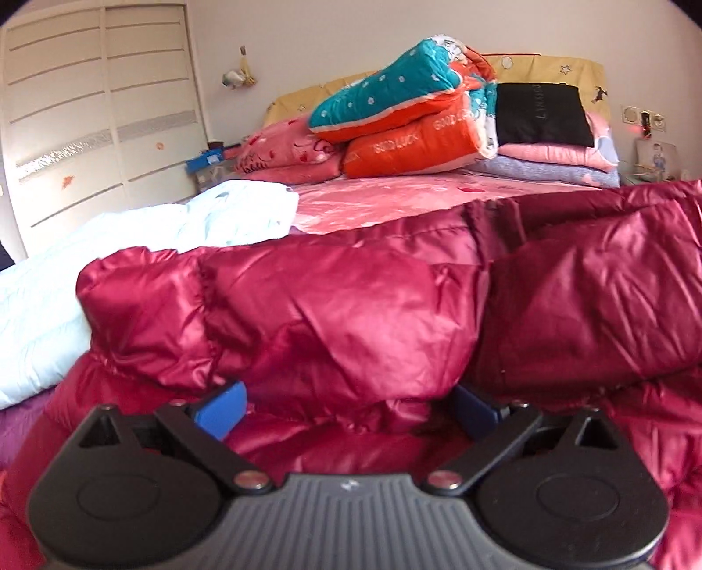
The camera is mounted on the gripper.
- What's the z-distance of the pale blue jacket at pixel (145,237) from the camera? Report lengths in centimetres. Round it.
- 22 cm
- Which is further into the scene, the bed at pixel (395,197) or the surface at (492,172)?
- the surface at (492,172)
- Give me the difference in range between the surface at (281,93) and the surface at (282,369), the first being farther. Report lengths in centimetres. Round it.
- 154 cm
- What's the camera's distance to the surface at (379,327)? Report lengths in centimetres. Round it.
- 12 cm
- The surface at (520,137) vs the surface at (162,229), which is nearer the lens?
- the surface at (162,229)
- From the camera, how far is the surface at (420,141)? Report lengths in centimetres. Round it.
- 93 cm
- Measure how far the pale blue jacket at pixel (145,237) and the surface at (520,137) are from each other. Report lengths in centimetres. Round it.
- 109 cm
